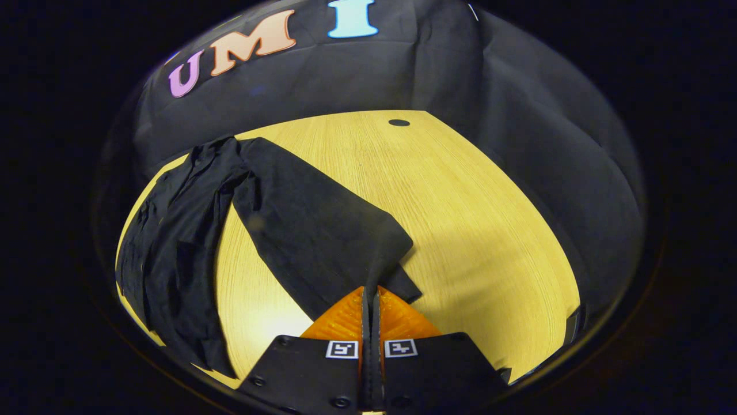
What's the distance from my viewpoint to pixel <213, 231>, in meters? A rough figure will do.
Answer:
0.19 m
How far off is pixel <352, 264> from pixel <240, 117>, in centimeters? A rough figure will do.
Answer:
78 cm
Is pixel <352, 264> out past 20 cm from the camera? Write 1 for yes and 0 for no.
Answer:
0
